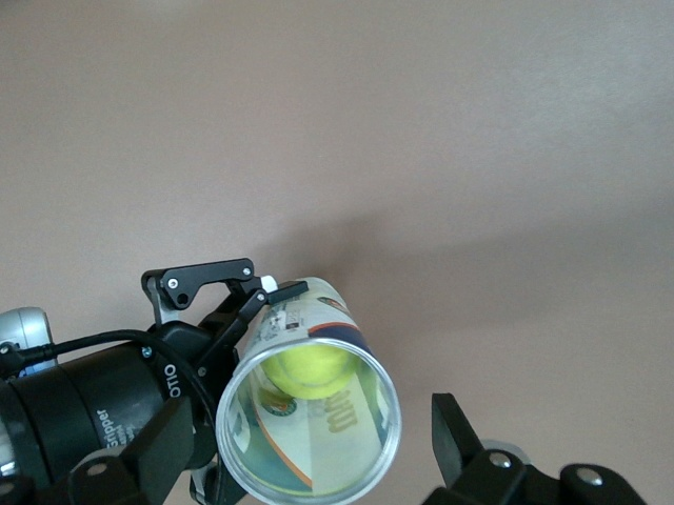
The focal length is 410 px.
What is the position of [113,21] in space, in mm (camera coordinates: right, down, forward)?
(-220, -226, 392)

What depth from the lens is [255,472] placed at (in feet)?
0.58

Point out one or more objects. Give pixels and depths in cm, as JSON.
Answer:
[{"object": "tennis ball", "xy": [308, 368], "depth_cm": 22.5}]

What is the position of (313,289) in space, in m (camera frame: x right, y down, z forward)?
(-0.018, 0.025, 0.285)

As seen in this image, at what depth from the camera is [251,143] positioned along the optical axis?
15.06 inches

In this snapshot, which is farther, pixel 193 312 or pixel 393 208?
pixel 193 312

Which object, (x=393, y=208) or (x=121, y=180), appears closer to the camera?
(x=393, y=208)

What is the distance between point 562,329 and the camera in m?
0.35

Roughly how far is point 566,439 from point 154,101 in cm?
50.1

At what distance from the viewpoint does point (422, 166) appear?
0.35 metres

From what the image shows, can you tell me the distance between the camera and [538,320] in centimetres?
35.4

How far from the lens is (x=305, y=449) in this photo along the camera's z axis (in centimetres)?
21.0

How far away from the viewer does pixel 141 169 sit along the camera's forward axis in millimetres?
411

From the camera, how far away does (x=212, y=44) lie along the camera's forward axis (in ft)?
1.23

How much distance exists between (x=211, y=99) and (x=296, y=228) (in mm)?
147

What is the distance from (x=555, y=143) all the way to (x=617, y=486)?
0.30 m

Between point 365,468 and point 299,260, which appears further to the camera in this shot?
point 299,260

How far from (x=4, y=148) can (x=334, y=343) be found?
0.48 meters
